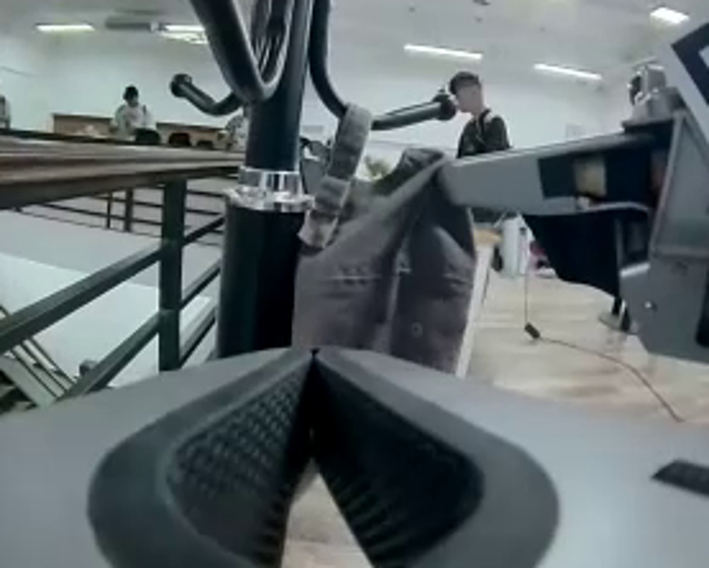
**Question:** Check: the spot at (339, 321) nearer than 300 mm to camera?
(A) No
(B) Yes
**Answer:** B

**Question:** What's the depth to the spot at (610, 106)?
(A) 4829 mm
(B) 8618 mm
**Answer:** A

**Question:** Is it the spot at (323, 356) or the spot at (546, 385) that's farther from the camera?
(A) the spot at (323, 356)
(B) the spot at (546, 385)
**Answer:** B

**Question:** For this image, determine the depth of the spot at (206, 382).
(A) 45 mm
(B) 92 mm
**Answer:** B

